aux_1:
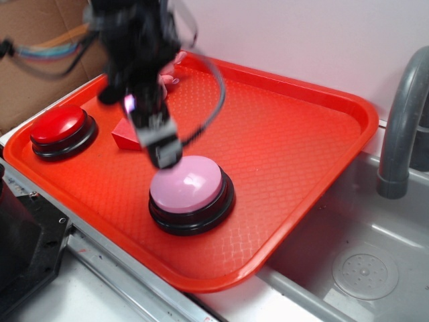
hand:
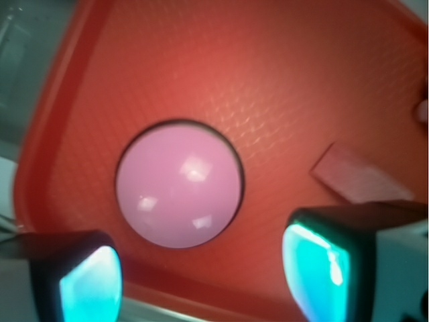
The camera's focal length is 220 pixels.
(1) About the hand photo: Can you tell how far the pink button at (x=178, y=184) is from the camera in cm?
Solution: 12 cm
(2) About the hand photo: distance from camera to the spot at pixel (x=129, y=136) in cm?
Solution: 16 cm
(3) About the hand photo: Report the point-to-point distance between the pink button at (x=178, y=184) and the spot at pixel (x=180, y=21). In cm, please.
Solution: 12 cm
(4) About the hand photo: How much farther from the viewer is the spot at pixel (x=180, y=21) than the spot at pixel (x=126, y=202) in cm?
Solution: 4 cm
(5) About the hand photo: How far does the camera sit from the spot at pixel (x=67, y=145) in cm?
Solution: 15 cm
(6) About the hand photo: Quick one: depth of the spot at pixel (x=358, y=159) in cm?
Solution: 16 cm
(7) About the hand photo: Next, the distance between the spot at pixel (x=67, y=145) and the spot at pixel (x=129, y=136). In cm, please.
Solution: 4 cm
